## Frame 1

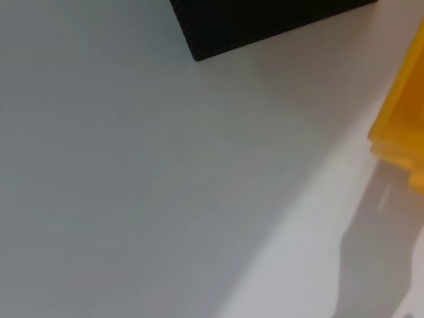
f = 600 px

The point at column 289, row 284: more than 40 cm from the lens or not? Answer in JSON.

{"value": false}

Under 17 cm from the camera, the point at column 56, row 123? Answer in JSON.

{"value": false}

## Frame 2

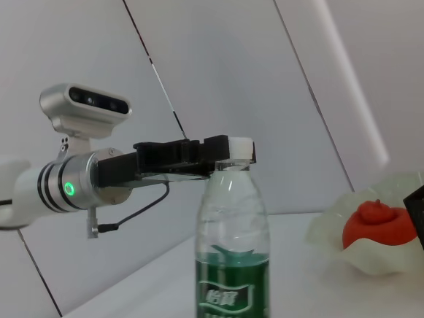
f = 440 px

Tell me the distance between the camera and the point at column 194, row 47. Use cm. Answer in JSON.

{"value_cm": 89.1}

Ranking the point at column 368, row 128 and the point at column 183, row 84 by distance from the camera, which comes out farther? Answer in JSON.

{"value": "point at column 183, row 84"}

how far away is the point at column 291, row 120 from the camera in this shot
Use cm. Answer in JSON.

{"value_cm": 76.2}

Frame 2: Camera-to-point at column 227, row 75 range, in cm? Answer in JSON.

{"value_cm": 84.5}

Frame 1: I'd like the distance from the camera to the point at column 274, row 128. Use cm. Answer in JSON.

{"value_cm": 21.7}

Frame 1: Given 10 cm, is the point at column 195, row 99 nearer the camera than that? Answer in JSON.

{"value": false}

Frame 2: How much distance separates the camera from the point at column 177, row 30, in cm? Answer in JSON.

{"value_cm": 91.3}

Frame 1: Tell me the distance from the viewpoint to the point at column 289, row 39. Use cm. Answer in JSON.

{"value_cm": 22.4}

